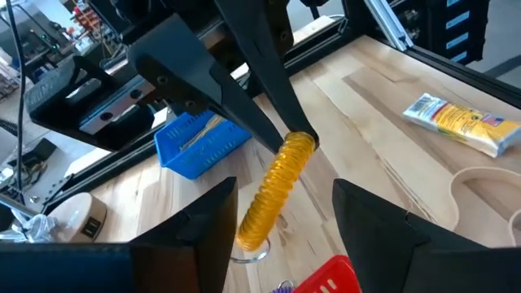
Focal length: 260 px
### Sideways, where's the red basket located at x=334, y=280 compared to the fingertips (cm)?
4.1 centimetres to the right

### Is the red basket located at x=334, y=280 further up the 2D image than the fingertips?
no

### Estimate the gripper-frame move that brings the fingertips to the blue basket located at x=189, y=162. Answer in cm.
11.9 centimetres to the left, 9.7 centimetres down, 26.4 centimetres forward

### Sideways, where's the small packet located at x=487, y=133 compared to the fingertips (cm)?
19.0 centimetres to the right

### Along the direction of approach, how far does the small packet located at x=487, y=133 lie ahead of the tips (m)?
0.127 metres

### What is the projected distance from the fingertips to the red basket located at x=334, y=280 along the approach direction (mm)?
48 millimetres

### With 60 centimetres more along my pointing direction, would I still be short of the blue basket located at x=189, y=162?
no

